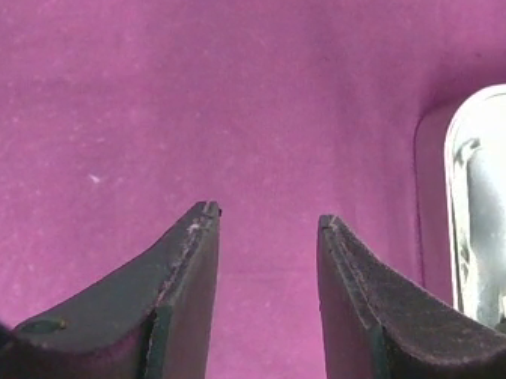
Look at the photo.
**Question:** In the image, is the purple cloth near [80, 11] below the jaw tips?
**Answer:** No.

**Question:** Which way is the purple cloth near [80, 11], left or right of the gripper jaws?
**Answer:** From what I can see, left.

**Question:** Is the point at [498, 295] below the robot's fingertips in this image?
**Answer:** Yes.

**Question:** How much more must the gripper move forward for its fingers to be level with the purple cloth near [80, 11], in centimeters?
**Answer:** Close to 13.4 cm.

